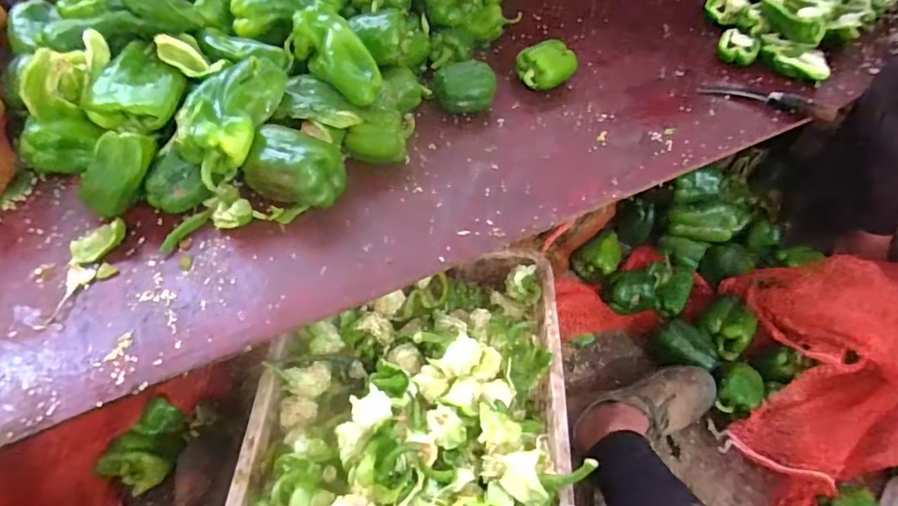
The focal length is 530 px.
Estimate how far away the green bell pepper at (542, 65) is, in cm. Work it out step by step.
Opposite edges: (515, 65), (578, 65)
Physical size ≈ 10.2 cm
Apparent size = 578 - 515 = 63 px
Depth = focal length · physical size / apparent size = 530 · 10.2 / 63 = 85.8 cm
